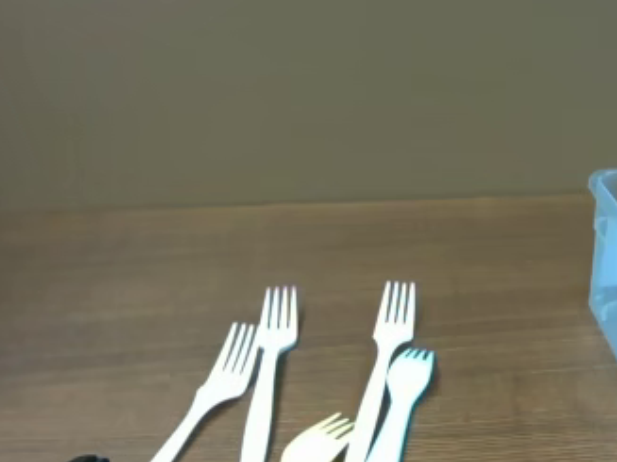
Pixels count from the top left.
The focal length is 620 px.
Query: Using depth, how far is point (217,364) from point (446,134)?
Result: 317 millimetres.
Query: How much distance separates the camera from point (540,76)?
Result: 550 millimetres.
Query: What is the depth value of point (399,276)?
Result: 487 millimetres.
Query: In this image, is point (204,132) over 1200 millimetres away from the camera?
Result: No.
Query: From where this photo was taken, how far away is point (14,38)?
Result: 595 millimetres.
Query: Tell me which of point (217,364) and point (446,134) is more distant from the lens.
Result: Point (446,134).
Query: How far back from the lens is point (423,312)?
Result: 436 millimetres.
